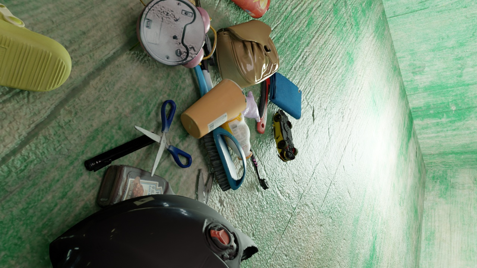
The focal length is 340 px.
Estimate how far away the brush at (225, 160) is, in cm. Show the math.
Edges: (215, 128), (238, 188)
Actual size across the line of sight ≈ 13.4 cm
Size in pixels = sqrt((238 - 215)^2 + (188 - 128)^2) = 64 px
Distance from the camera = focal length * actual size / size in pixels = 340 * 13.4 / 64 = 71.2 cm
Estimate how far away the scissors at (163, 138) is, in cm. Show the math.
Edges: (166, 100), (186, 167)
Actual size across the line of sight ≈ 12.6 cm
Size in pixels = sqrt((186 - 166)^2 + (167 - 100)^2) = 70 px
Distance from the camera = focal length * actual size / size in pixels = 340 * 12.6 / 70 = 61.2 cm
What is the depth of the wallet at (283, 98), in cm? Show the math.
Edges: (275, 73), (298, 118)
Actual size across the line of sight ≈ 14.9 cm
Size in pixels = sqrt((298 - 275)^2 + (118 - 73)^2) = 51 px
Distance from the camera = focal length * actual size / size in pixels = 340 * 14.9 / 51 = 99.3 cm
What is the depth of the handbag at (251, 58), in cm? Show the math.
Edges: (238, 24), (254, 84)
Actual size across the line of sight ≈ 15.0 cm
Size in pixels = sqrt((254 - 238)^2 + (84 - 24)^2) = 62 px
Distance from the camera = focal length * actual size / size in pixels = 340 * 15.0 / 62 = 82.3 cm
